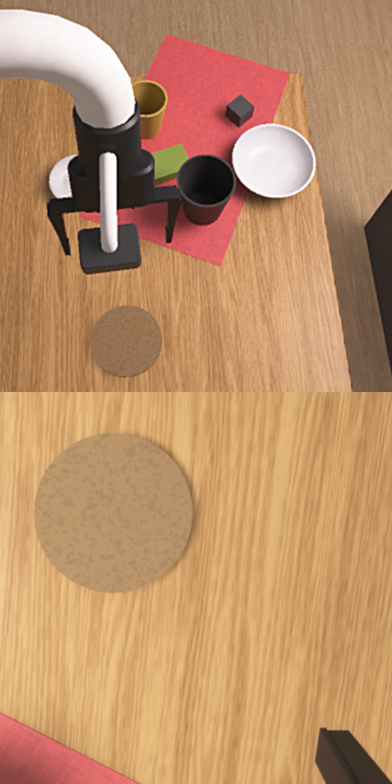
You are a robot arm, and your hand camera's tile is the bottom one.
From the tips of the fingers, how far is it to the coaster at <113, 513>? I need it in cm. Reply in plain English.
The coaster at <113, 513> sits 22.0 cm from the gripper's fingertips.
